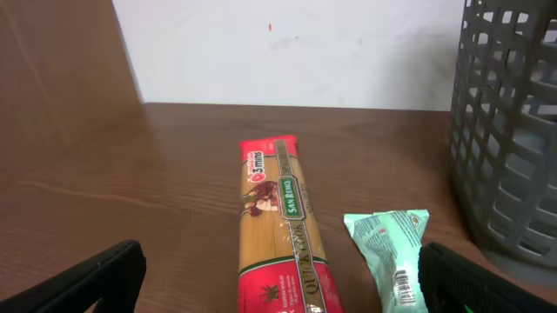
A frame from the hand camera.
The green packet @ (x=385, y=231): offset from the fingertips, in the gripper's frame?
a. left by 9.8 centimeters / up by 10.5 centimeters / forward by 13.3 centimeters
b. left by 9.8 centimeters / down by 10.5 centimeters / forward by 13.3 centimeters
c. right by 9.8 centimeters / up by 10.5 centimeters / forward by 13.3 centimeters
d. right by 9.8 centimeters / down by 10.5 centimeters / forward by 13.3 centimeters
d. right by 9.8 centimeters / down by 10.5 centimeters / forward by 13.3 centimeters
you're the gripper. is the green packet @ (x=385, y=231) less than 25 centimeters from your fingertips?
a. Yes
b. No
a. Yes
